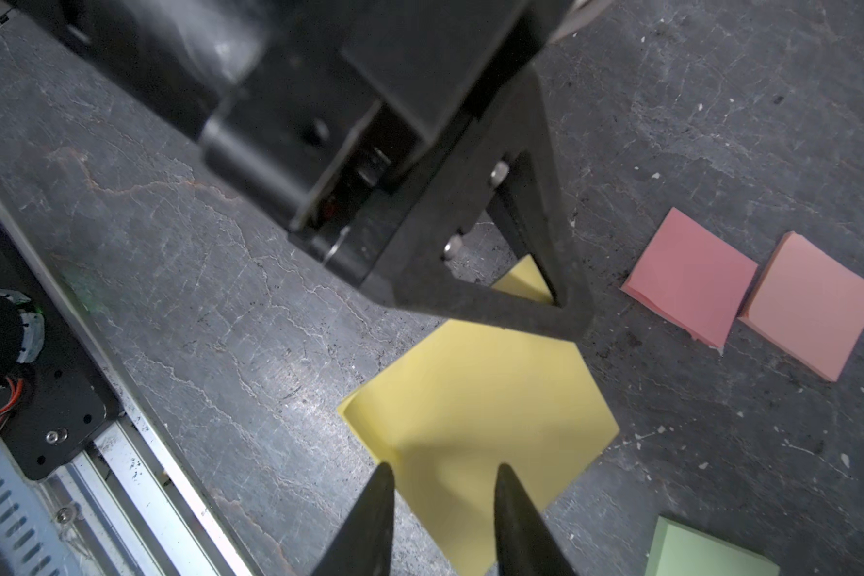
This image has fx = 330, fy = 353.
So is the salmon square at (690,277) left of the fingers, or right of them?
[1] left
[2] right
2
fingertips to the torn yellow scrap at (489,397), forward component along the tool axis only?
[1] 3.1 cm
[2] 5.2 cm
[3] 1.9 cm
3
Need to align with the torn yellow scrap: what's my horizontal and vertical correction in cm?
Right 1.3 cm / up 1.1 cm.
